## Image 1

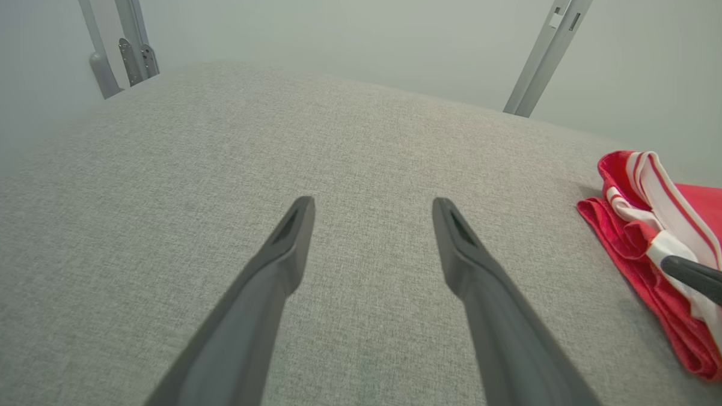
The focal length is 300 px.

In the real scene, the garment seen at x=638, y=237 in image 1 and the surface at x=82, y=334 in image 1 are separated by thirty-seven centimetres, point to point.
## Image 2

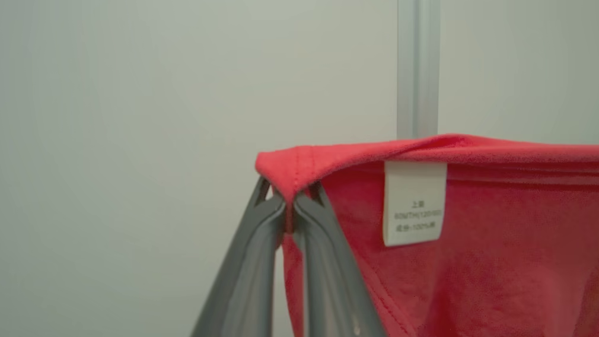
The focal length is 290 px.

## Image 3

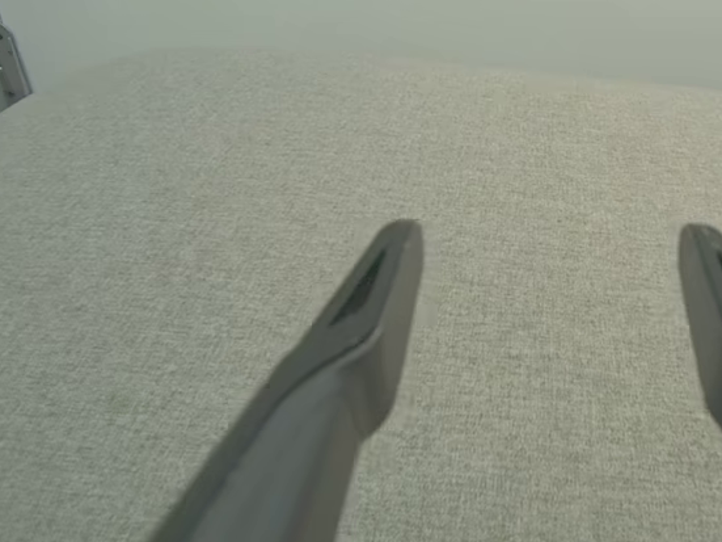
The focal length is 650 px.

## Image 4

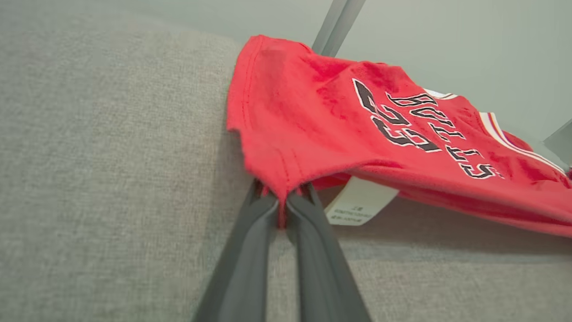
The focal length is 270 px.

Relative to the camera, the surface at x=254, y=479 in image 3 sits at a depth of seven centimetres.
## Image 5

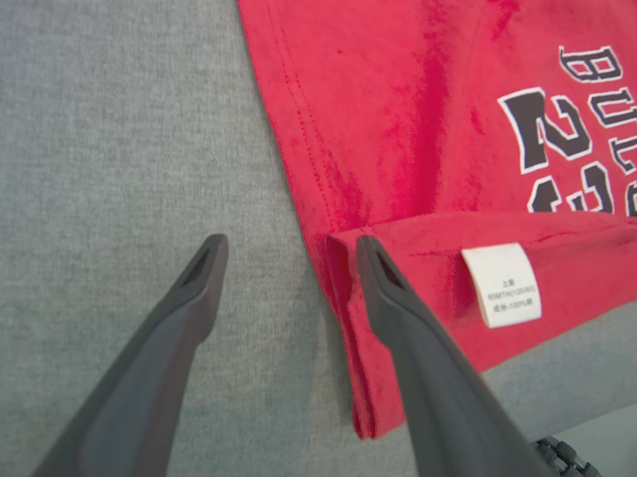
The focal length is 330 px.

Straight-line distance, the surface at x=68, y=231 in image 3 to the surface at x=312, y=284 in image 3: twelve centimetres.
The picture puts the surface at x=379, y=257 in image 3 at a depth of ten centimetres.
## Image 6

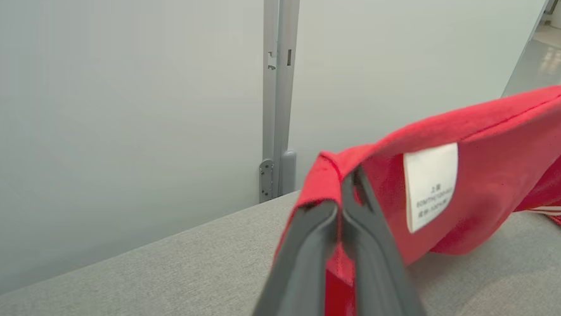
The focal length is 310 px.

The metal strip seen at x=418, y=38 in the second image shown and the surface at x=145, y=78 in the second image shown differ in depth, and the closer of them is the surface at x=145, y=78 in the second image shown.
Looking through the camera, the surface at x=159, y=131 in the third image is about thirty-nine centimetres away.
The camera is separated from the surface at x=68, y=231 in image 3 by thirty-two centimetres.
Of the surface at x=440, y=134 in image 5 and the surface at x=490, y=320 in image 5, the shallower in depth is the surface at x=490, y=320 in image 5.
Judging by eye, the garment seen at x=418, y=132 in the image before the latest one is sixteen centimetres from the camera.
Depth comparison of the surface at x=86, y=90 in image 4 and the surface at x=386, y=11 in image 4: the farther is the surface at x=386, y=11 in image 4.
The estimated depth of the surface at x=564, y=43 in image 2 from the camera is forty-nine centimetres.
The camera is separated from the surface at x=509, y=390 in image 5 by eighteen centimetres.
